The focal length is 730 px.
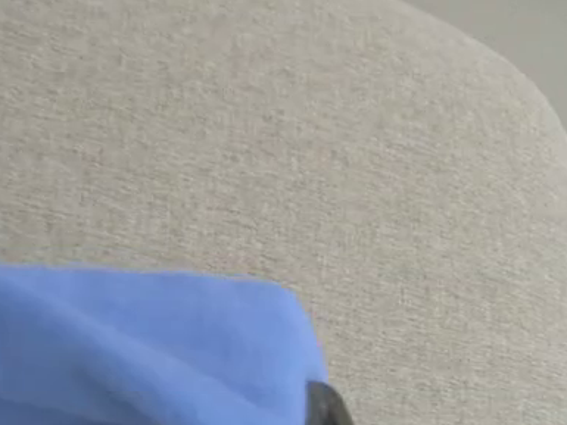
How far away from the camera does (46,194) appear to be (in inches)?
8.24

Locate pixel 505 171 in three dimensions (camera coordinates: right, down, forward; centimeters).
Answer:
(9.6, -1.7, 32.4)

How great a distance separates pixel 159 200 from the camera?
228 mm

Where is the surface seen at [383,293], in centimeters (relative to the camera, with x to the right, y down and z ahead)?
(3.6, 2.9, 26.0)

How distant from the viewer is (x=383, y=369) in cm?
24.5

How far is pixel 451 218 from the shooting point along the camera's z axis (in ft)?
0.966

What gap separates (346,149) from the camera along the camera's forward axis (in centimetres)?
28.1

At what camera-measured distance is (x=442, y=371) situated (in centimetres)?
25.8

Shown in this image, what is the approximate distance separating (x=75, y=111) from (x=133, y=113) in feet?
0.062

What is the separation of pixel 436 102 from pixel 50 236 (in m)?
0.182

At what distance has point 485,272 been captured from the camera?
0.291m

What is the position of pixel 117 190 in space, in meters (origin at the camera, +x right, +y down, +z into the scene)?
(-0.051, -0.006, 0.222)

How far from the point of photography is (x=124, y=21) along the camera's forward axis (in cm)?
25.5

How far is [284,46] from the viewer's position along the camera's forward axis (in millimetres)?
290
